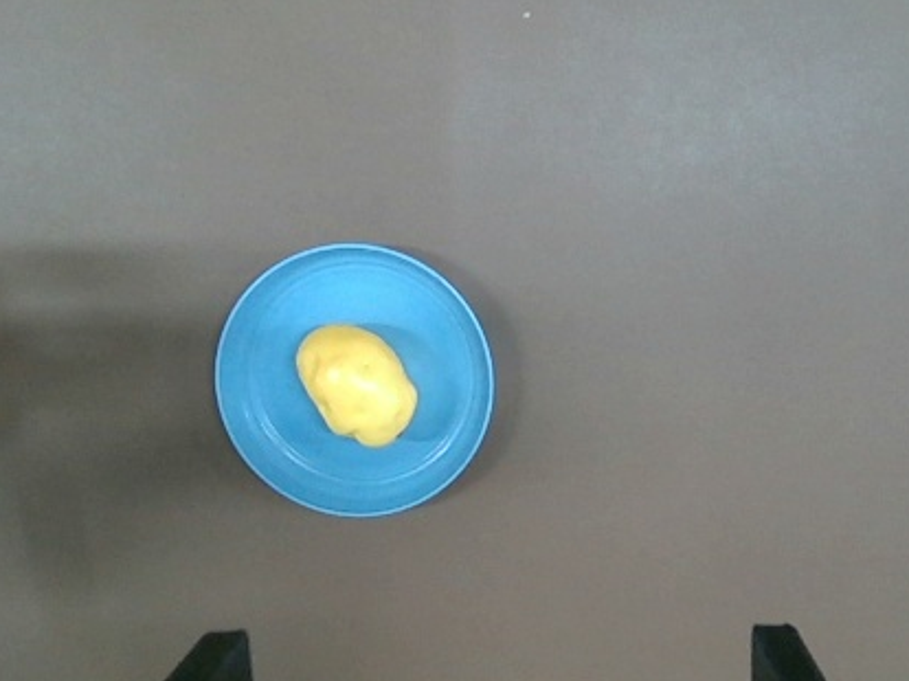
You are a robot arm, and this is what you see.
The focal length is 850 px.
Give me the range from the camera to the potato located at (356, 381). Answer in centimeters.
57 cm.

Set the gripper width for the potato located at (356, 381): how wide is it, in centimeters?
6 cm.

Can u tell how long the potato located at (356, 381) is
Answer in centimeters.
9 cm.

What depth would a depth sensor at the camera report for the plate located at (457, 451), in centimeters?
62 cm.

